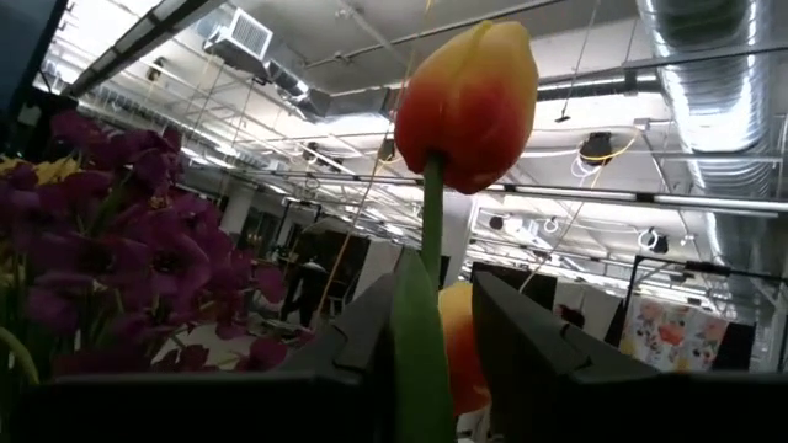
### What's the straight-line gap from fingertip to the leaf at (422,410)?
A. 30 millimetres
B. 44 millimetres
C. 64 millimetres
B

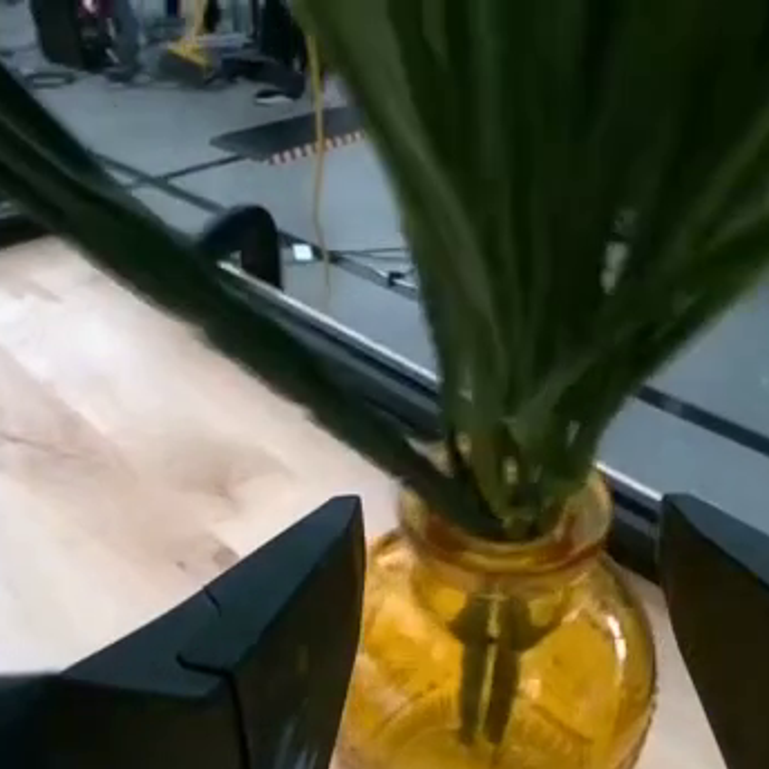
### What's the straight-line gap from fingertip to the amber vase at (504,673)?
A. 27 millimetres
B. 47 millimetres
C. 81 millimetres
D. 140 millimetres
A

